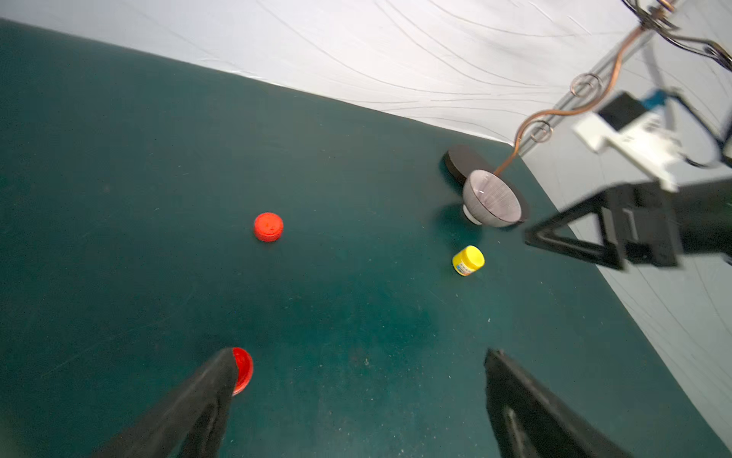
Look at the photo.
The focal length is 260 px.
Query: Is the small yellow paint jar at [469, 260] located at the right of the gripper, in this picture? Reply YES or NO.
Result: YES.
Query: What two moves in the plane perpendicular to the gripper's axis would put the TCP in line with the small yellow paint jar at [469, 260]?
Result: 0.158m right, 0.131m down.
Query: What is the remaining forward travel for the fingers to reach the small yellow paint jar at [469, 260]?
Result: 0.253m.
